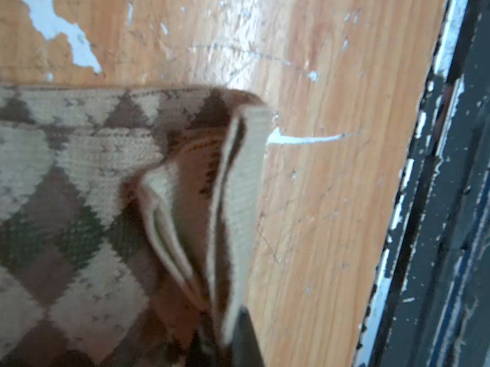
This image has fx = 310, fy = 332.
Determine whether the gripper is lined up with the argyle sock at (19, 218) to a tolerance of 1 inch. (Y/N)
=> N.
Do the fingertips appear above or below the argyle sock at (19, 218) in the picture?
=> Below.
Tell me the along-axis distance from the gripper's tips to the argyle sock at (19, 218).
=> Around 6 millimeters.
